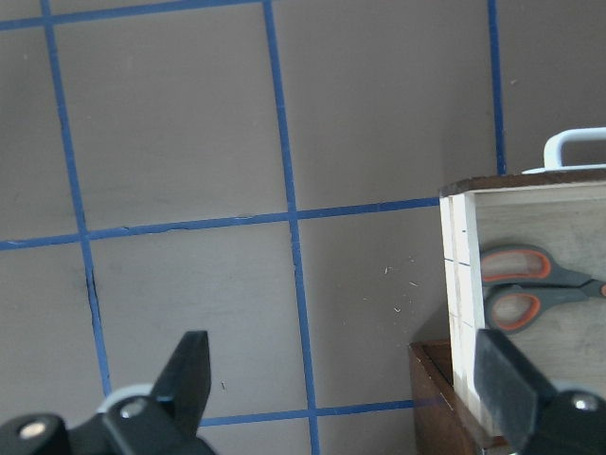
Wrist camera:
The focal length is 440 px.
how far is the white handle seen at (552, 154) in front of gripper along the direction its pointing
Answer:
21.4 cm
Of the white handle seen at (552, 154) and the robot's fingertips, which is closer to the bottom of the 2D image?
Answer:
the robot's fingertips
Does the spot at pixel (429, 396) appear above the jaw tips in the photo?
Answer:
no
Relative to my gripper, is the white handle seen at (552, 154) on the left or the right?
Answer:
right
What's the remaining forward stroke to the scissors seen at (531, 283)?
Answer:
22.2 cm
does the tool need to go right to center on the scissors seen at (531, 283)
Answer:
yes
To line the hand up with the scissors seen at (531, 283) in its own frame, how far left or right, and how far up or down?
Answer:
17.5 cm to the right and 5.7 cm down
